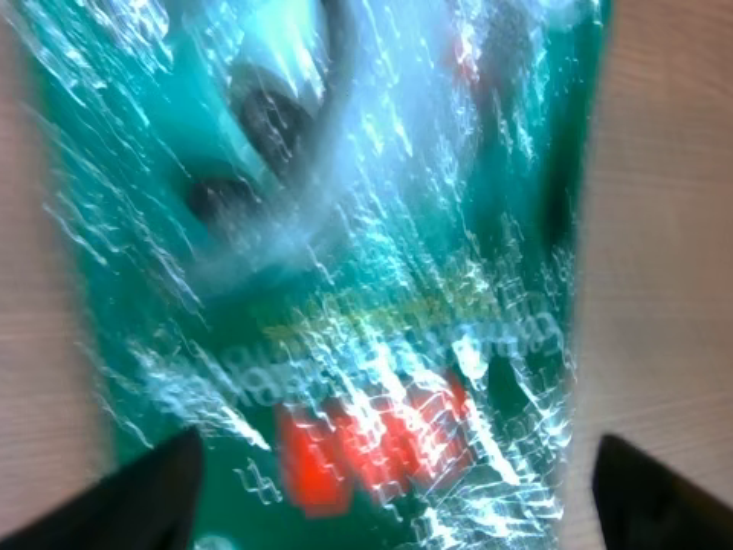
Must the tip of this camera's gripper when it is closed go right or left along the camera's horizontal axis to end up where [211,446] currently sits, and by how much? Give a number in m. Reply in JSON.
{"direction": "left", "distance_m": 0.048}

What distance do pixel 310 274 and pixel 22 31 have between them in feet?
0.254

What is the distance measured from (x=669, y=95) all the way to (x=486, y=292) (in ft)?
0.291

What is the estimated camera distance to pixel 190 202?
4.64 inches

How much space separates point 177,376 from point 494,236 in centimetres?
9.6

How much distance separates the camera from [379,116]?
0.126 meters

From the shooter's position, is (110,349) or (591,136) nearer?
(110,349)

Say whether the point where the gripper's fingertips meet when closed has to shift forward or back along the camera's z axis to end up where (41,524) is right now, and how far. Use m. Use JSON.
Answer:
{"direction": "back", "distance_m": 0.031}

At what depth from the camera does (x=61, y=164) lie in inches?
4.25

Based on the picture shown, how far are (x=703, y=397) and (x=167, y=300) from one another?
8.66 inches

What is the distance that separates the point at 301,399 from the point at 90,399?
0.052 meters

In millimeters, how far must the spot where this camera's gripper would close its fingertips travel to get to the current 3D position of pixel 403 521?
91

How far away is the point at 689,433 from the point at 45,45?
264mm

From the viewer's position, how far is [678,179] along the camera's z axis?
0.166 metres

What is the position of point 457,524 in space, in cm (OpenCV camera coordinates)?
(3.4, 9.2, 17.9)

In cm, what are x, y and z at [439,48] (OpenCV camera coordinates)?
(1.9, -5.8, 12.5)

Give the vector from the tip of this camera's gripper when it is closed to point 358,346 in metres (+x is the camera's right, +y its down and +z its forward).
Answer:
(-0.008, -0.014, 0.049)

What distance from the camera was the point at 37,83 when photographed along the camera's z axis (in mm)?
103

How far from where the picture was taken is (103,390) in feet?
0.409

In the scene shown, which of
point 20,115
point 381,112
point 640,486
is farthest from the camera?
point 381,112

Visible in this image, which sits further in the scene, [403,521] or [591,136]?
[403,521]

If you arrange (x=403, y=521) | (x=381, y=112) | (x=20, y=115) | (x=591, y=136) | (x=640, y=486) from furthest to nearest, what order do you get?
(x=403, y=521) > (x=591, y=136) > (x=381, y=112) > (x=20, y=115) > (x=640, y=486)

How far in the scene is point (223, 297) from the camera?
127 millimetres

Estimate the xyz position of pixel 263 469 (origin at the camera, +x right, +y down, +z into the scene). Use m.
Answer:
(-0.030, 0.056, 0.145)

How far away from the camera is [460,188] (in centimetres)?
13.9

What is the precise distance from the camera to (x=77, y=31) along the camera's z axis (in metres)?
0.102

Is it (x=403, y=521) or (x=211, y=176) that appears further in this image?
(x=403, y=521)
